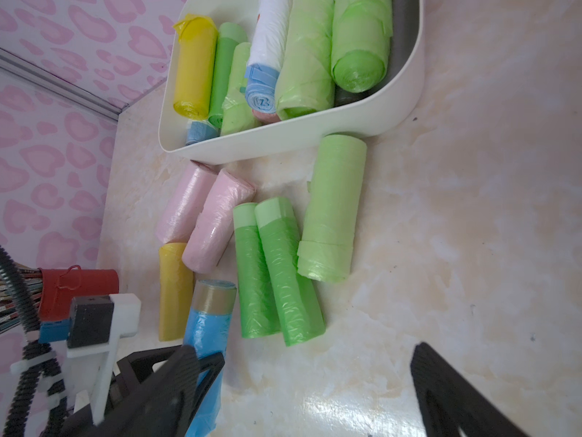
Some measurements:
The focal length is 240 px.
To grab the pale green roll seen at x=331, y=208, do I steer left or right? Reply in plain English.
Compared with the jaws, the pale green roll seen at x=331, y=208 is off to the right.
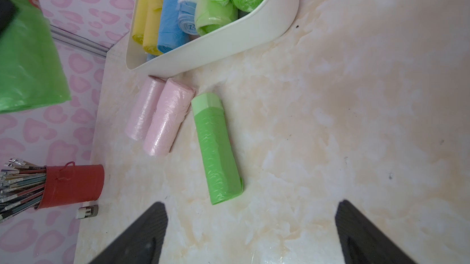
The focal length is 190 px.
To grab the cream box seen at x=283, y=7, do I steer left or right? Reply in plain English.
Compared with the jaws, the cream box seen at x=283, y=7 is off to the right.
